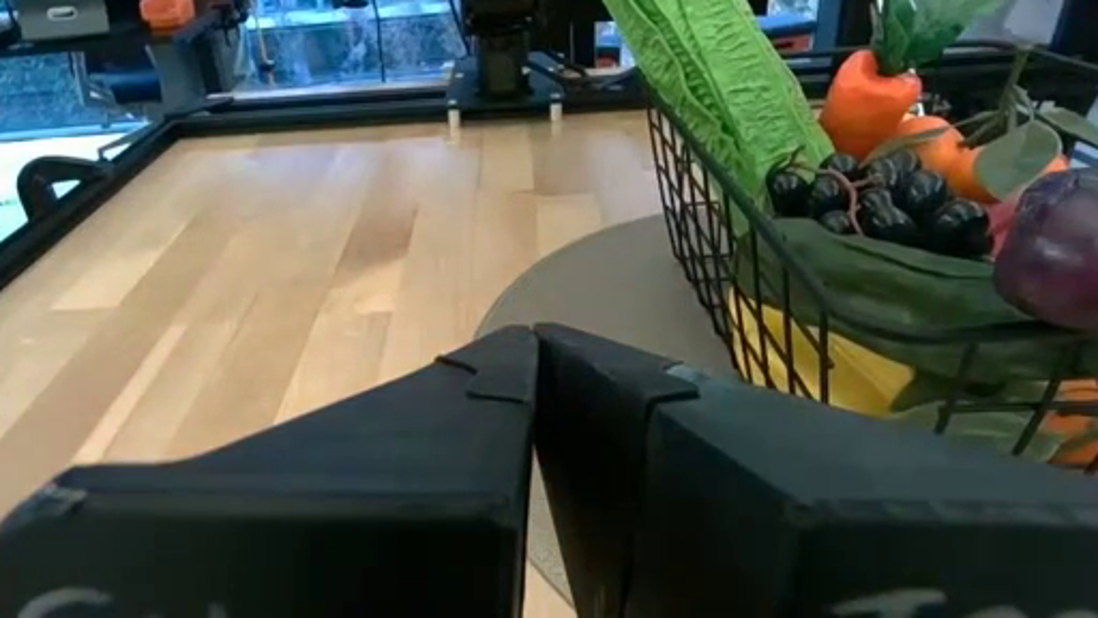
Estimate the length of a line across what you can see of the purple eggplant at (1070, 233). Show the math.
Actual span ~ 3.9 cm
Endpoints: (1070, 170), (1070, 327)
Span in pixels = 327 - 170 = 157 px
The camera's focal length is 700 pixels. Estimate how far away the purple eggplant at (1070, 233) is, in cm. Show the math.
Distance from the camera = focal length * actual span / span in pixels = 700 * 3.9 / 157 = 17.4 cm
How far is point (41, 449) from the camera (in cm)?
34.2
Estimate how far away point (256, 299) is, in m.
0.457
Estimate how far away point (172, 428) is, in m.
0.350
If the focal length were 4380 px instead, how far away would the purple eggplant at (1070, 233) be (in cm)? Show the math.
Distance from the camera = focal length * actual span / span in pixels = 4380 * 3.9 / 157 = 108.8 cm
